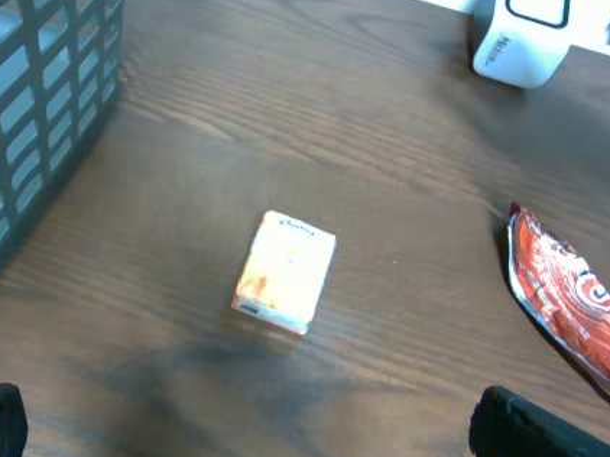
Query: Tell me whether the small box @ x=282, y=276 is left or right of the end effector. Tell me briefly.
Result: Confirmed: right.
Query: How deep is the orange snack wrapper @ x=558, y=291 relative to the fingertips, in the gripper's pointing direction? (Unit: millimetres) Answer in a sentence.
Result: The orange snack wrapper @ x=558, y=291 is 221 mm ahead.
Query: how far away is the small box @ x=282, y=276 from the camera in this shot
(Unit: millimetres) Tell me briefly.
Result: About 308 mm from the camera.
